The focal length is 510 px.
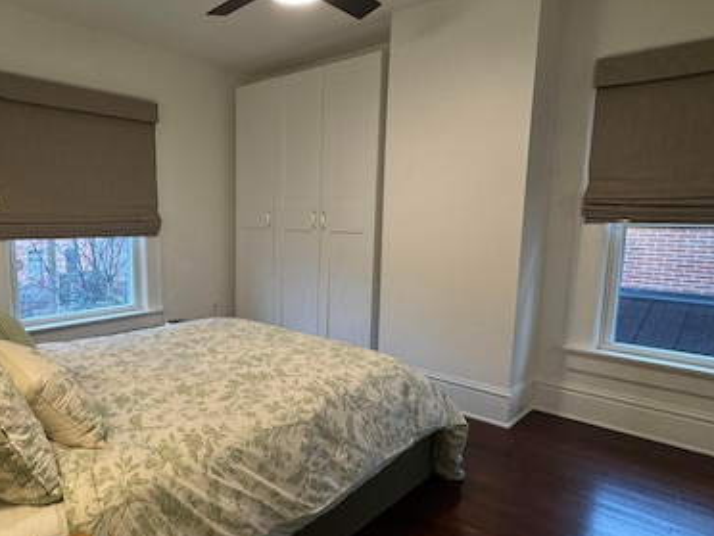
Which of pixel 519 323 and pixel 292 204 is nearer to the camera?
pixel 519 323

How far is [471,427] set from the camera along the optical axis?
3.27m

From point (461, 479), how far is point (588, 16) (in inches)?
106

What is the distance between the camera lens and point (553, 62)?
3309 millimetres

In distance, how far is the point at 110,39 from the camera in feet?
11.0

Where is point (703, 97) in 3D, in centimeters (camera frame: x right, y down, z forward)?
(173, -87, 303)

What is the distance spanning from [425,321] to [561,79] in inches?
65.9

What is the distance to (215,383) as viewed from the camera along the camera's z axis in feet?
6.38

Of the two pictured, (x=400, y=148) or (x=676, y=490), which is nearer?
(x=676, y=490)

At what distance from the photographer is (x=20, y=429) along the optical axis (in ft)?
3.73

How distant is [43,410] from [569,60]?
3.35 metres

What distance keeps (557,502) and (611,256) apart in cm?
154

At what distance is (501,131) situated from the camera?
10.3ft

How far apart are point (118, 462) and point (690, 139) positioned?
317 cm

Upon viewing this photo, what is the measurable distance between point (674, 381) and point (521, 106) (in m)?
1.76

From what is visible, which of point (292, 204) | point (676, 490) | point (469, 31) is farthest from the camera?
point (292, 204)

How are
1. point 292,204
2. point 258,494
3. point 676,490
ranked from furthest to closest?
1. point 292,204
2. point 676,490
3. point 258,494

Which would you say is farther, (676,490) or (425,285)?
(425,285)

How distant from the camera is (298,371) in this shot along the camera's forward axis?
212 centimetres

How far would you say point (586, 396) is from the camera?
11.3 ft

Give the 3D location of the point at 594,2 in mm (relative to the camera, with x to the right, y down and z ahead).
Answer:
(1297, -1499, 3272)

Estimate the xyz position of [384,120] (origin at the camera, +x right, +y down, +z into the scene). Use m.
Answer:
(0.14, -0.99, 3.59)

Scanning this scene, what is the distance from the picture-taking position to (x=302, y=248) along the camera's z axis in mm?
3980
